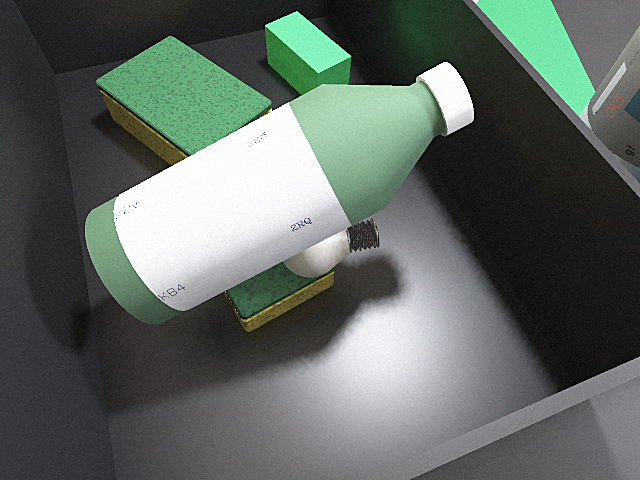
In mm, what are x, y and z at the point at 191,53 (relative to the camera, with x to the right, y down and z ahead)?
(-96, -139, 351)

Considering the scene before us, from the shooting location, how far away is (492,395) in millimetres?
266

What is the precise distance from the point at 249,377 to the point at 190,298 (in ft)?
0.252

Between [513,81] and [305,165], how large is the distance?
0.419ft

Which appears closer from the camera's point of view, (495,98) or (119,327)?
(495,98)

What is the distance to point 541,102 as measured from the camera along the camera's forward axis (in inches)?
8.99

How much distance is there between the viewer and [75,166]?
0.342m

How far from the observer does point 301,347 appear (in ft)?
0.909

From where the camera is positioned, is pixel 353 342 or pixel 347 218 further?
pixel 353 342

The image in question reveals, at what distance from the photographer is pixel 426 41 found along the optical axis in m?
0.308

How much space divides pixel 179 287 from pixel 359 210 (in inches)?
3.36

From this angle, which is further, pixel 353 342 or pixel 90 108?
pixel 90 108

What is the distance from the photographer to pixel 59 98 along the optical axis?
14.83 inches

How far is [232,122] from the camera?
0.316 meters

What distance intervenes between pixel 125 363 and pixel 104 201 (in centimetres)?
11.9

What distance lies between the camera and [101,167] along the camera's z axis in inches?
13.46

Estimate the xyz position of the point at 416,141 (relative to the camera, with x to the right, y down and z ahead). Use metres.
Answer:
(0.042, -0.043, 0.205)
